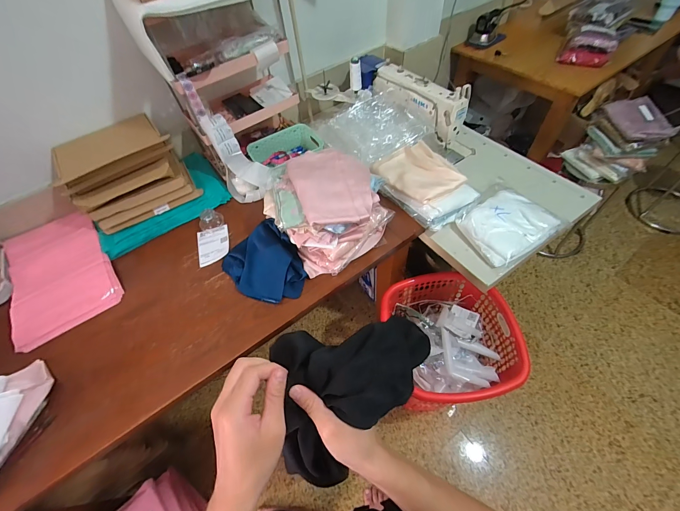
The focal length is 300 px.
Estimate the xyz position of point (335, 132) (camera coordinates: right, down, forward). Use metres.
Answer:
(-0.015, -0.470, 1.144)

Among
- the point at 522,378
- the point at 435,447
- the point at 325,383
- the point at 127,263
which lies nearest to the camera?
the point at 325,383

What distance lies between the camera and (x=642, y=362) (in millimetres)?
1406

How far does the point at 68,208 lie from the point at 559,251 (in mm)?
2353

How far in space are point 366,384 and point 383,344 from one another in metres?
0.049

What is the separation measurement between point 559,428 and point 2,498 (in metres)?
1.784

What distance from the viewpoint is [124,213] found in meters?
1.020

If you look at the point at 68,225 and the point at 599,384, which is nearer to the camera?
the point at 68,225

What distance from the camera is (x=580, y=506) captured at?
3.755ft

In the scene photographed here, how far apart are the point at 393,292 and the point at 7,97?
1.492m

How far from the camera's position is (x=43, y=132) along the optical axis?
112.5 centimetres

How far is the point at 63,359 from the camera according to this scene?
0.803 meters

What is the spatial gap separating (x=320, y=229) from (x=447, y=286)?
0.641m

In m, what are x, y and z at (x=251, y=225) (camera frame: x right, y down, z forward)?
(-0.306, -0.105, 1.037)

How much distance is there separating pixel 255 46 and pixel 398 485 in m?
1.162

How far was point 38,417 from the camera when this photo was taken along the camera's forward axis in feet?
2.342

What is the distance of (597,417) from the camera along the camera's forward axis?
1.304 meters

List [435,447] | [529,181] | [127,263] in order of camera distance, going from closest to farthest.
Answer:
[127,263]
[529,181]
[435,447]

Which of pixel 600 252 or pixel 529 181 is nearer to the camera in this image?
pixel 529 181

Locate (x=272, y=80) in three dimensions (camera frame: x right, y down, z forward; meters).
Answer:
(-0.269, -0.698, 1.193)

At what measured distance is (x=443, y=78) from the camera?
6.182ft

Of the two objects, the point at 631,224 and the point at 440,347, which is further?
the point at 631,224

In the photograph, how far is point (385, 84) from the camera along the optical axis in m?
1.212
